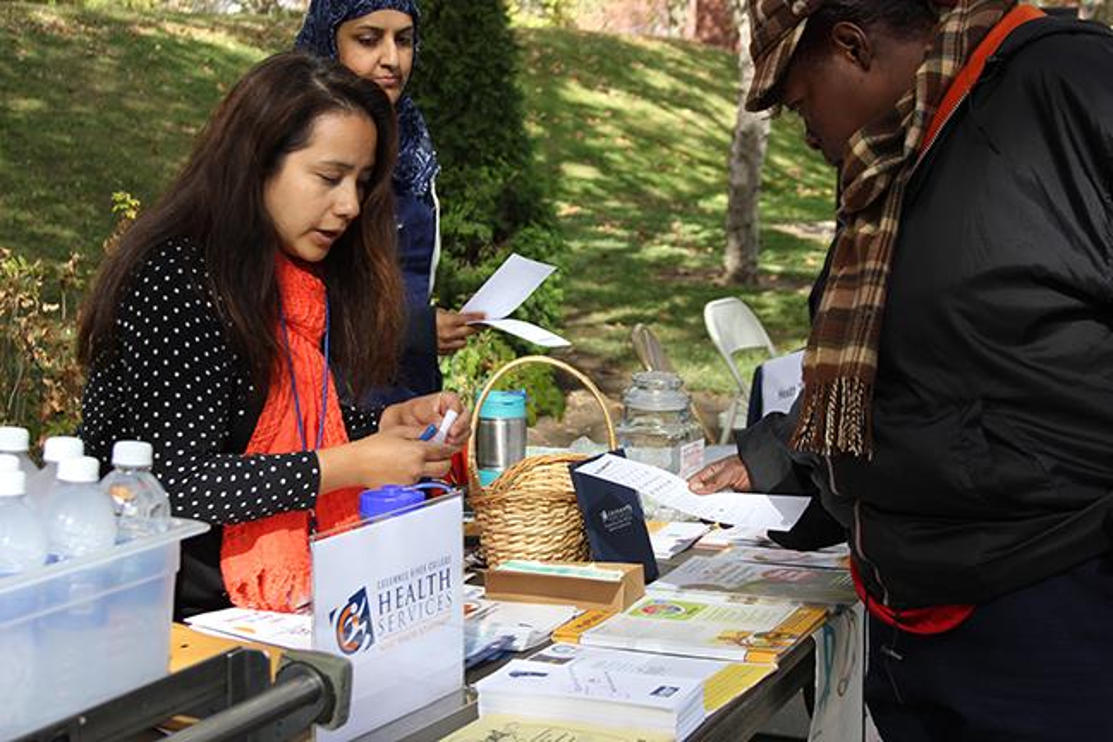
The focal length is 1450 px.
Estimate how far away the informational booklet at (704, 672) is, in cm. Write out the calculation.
Edge pixels: (530, 656), (763, 680)
Physical span ≈ 34.1 cm
Span in pixels = √((763 − 530)² + (680 − 656)²) = 234 px
Depth = focal length × physical span ÷ span in pixels = 1450 × 34.1 ÷ 234 = 211.3 cm
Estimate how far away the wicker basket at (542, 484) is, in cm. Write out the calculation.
Edge pixels: (541, 355), (541, 562)
Physical span ≈ 36.5 cm
Span in pixels = 562 − 355 = 207 px
Depth = focal length × physical span ÷ span in pixels = 1450 × 36.5 ÷ 207 = 255.7 cm
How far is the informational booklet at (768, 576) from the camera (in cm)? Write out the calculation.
Edge pixels: (660, 579), (856, 601)
Physical span ≈ 36.4 cm
Span in pixels = √((856 − 660)² + (601 − 579)²) = 197 px
Depth = focal length × physical span ÷ span in pixels = 1450 × 36.4 ÷ 197 = 267.9 cm
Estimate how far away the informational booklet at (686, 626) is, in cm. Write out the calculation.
Edge pixels: (601, 620), (807, 636)
Physical span ≈ 33.2 cm
Span in pixels = √((807 − 601)² + (636 − 620)²) = 207 px
Depth = focal length × physical span ÷ span in pixels = 1450 × 33.2 ÷ 207 = 232.6 cm
